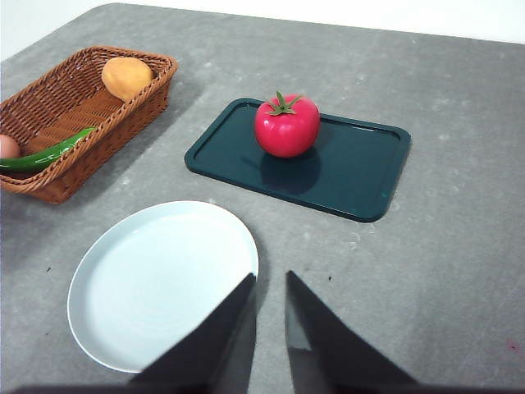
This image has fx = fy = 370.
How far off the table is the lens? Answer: 328 mm
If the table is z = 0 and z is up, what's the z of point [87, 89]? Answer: 19 mm
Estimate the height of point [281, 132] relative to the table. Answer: 56 mm
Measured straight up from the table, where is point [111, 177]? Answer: 0 mm
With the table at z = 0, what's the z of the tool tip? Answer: 216 mm
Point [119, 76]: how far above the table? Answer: 64 mm
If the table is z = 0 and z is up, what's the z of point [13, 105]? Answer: 56 mm
